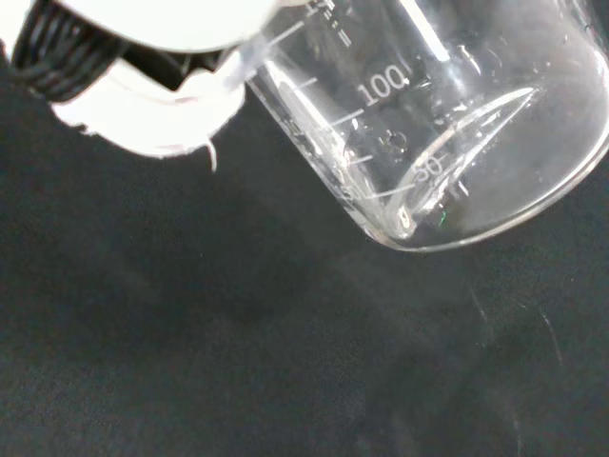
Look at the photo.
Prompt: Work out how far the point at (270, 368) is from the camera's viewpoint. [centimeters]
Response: 24.3 cm

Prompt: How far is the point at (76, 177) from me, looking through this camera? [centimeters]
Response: 23.1 cm

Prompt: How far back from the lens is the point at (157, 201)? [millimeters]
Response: 238 mm

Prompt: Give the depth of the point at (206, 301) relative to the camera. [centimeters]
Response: 23.9 cm

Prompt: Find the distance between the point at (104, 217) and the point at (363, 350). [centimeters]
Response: 12.2 cm

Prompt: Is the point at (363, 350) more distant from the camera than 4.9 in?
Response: yes

